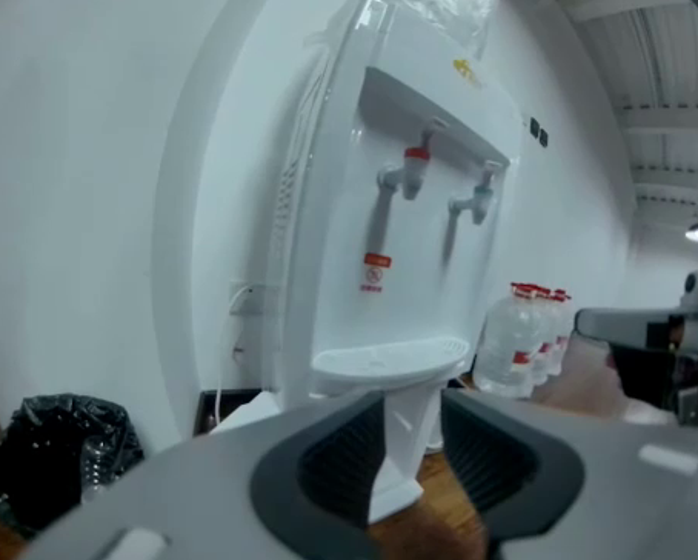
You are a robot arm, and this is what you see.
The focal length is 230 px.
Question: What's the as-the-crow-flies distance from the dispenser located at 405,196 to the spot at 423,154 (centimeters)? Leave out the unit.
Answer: 4.2

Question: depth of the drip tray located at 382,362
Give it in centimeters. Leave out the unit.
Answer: 24.5

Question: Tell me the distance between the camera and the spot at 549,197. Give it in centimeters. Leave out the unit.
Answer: 93.5

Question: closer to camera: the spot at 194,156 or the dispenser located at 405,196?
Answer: dispenser located at 405,196

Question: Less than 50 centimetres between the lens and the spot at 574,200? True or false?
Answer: false

